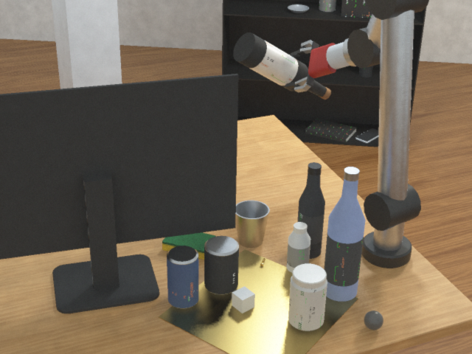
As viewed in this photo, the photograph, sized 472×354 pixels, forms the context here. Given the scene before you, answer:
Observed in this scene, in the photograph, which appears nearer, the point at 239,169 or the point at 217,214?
the point at 217,214

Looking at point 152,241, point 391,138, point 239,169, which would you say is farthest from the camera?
point 239,169

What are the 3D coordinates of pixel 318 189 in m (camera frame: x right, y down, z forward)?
(0.186, 0.027, 1.758)

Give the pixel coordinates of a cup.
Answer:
(251,223)

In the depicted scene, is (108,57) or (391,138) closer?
(391,138)

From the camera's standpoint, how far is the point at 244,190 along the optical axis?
82.52 inches

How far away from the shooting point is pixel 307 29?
3.67 metres

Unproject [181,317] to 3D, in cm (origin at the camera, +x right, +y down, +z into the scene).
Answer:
(-11.3, 29.2, 163.3)

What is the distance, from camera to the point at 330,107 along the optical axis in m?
3.85

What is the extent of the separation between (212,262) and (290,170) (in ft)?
1.99

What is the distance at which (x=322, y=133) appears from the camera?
3.73m

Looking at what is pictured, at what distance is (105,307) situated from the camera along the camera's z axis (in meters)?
1.65

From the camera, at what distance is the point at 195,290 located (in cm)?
164.5

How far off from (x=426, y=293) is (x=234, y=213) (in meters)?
0.46

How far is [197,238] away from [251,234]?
0.13 metres

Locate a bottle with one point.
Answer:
(313, 209)

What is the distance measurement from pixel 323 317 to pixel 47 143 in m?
0.65

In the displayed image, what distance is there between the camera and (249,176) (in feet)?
7.10

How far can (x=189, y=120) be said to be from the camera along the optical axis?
5.202ft
